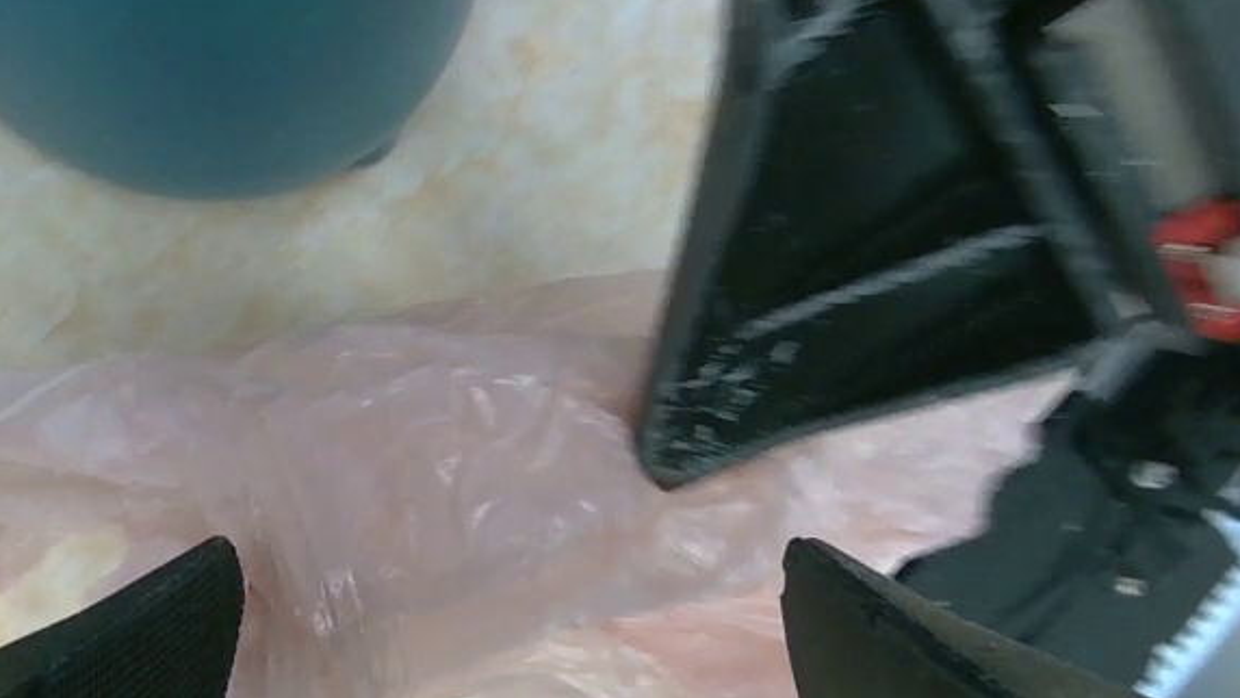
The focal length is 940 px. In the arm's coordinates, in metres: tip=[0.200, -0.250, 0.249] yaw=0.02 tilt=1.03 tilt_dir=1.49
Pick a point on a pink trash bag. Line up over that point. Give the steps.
Pink trash bag: at (404, 458)
Going straight down, the gripper lands at: (488, 566)
Error right in the picture ≈ -0.016 m
Error up in the picture ≈ 0.019 m
Picture right, in the arm's axes = (cos(yaw), sin(yaw)) = (cos(0.02), sin(0.02)) = (1.000, 0.020)
Picture up, in the arm's axes = (-sin(yaw), cos(yaw)) = (-0.020, 1.000)
Move = error right * picture right + error up * picture up = -0.016 * (1.000, 0.020) + 0.019 * (-0.020, 1.000) = (-0.016, 0.019) m
Target = tip + move = (0.200, -0.250) + (-0.016, 0.019) = (0.184, -0.231) m
Length of the move = sqrt((-0.016)^2 + 0.019^2) = 0.025 m
Lined up before the move (within 0.02 m)? 0.025 >= 0.02, so no
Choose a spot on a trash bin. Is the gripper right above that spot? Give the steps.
Trash bin: at (211, 57)
Going straight down, the gripper lands at: (488, 566)
Error right in the picture ≈ -0.064 m
Error up in the picture ≈ 0.125 m
Picture right, in the arm's axes = (cos(yaw), sin(yaw)) = (cos(0.02), sin(0.02)) = (1.000, 0.020)
Picture up, in the arm's axes = (-sin(yaw), cos(yaw)) = (-0.020, 1.000)
Move = error right * picture right + error up * picture up = -0.064 * (1.000, 0.020) + 0.125 * (-0.020, 1.000) = (-0.067, 0.124) m
Target = tip + move = (0.200, -0.250) + (-0.067, 0.124) = (0.133, -0.126) m
Length of the move = sqrt((-0.067)^2 + 0.124^2) = 0.141 m
Lined up (within 0.02 m)? 0.141 >= 0.02, so no
